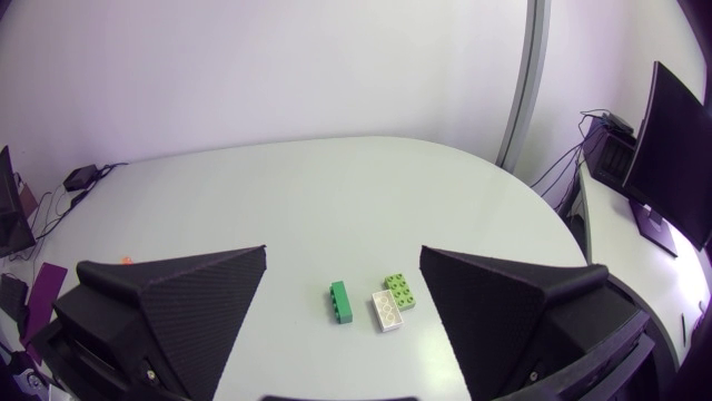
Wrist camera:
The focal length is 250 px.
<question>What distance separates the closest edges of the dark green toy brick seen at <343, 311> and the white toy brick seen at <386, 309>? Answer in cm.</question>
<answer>4</answer>
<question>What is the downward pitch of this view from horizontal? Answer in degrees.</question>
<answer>41</answer>
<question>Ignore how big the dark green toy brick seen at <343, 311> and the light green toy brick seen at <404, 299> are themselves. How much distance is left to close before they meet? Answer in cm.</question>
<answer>7</answer>
